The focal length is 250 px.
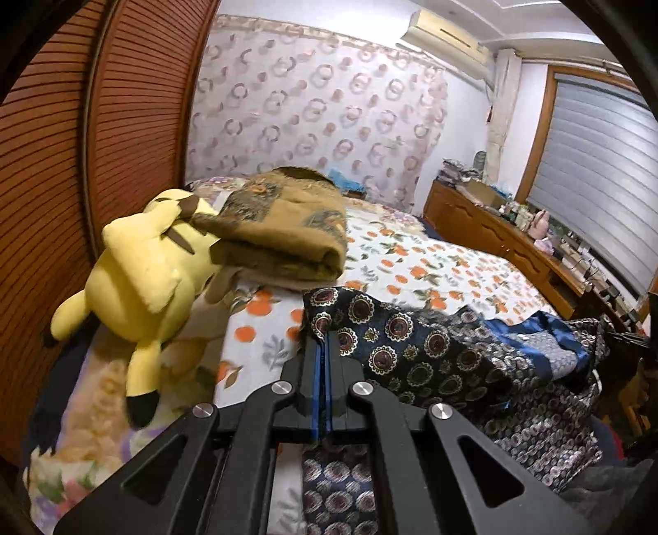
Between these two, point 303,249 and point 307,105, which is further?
point 307,105

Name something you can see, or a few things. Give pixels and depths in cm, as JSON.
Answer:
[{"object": "folded olive-brown patterned blanket", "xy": [284, 231], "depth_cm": 24.7}, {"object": "yellow plush toy", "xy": [140, 272], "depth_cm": 30.4}, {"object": "orange-print bedspread", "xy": [432, 268], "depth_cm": 39.8}]

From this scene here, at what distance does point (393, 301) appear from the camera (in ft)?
0.97

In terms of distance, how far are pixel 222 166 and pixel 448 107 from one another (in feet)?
6.58

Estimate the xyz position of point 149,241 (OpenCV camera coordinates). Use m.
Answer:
(-0.281, -0.057, 0.338)

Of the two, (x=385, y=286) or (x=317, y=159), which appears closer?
(x=385, y=286)

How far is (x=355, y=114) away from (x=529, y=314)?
75.35 inches

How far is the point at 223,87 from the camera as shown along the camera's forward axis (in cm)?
140.3

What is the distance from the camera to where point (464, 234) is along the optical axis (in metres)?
1.72

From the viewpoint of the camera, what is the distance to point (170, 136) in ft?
2.62

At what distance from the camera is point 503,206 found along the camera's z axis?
5.047 ft

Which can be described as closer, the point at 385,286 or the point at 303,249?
the point at 303,249

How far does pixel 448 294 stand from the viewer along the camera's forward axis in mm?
342

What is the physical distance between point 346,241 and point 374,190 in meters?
1.95

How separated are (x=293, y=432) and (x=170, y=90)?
3.588 ft

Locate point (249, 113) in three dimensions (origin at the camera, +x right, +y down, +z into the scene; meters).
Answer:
(-0.557, -1.235, 1.573)

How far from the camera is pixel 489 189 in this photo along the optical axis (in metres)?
1.54

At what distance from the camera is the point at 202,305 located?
1.647ft
